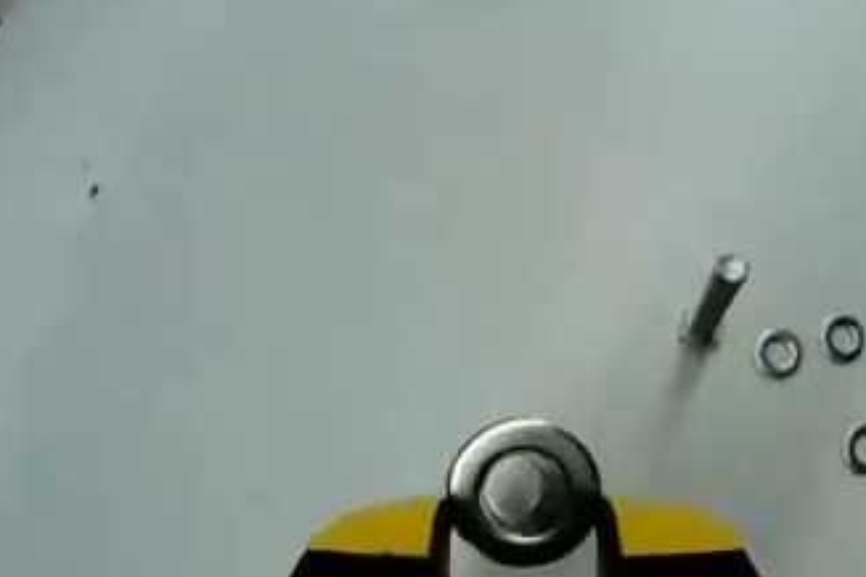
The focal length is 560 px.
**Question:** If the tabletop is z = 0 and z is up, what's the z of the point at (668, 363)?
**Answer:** Its height is 0.0 inches.

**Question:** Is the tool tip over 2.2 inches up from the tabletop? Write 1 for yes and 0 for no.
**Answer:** 1

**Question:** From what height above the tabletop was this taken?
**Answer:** The camera is at 8.1 inches.

